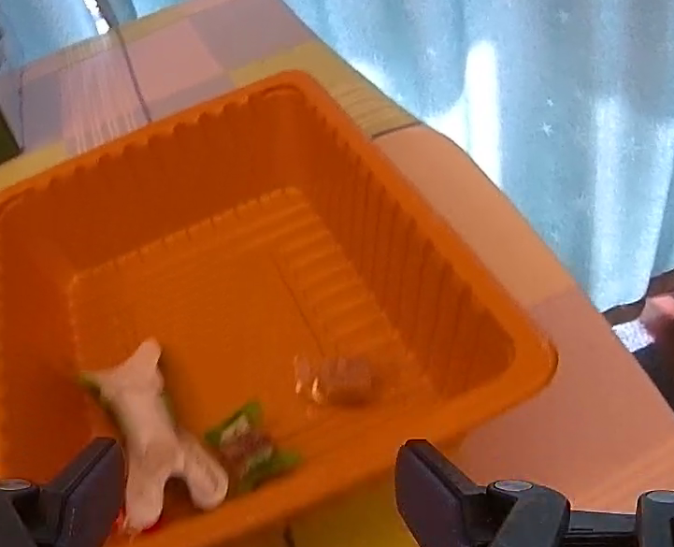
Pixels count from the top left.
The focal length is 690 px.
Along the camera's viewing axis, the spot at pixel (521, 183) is 103 cm out.
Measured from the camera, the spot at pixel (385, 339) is 34 cm away.
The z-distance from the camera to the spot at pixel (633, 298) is 117 cm.
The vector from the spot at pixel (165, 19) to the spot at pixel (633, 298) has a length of 90 cm.
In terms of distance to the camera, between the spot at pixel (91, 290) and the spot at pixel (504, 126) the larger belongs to the spot at pixel (504, 126).
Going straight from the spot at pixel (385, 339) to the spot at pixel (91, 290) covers 18 cm.
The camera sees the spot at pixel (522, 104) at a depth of 94 cm.
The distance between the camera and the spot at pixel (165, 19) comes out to 70 cm.
